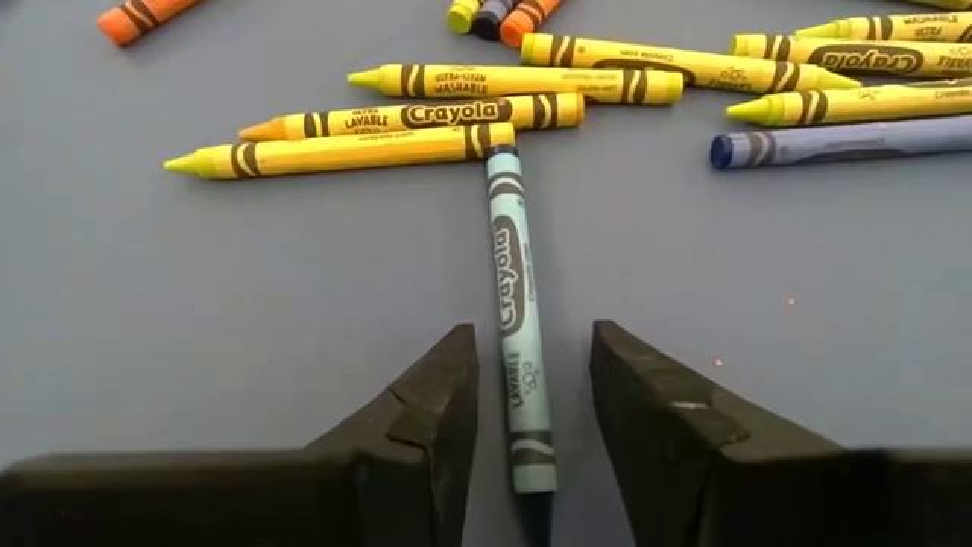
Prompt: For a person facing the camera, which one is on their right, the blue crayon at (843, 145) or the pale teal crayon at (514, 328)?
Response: The pale teal crayon.

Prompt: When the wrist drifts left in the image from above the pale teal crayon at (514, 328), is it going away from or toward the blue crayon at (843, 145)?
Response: Away from.

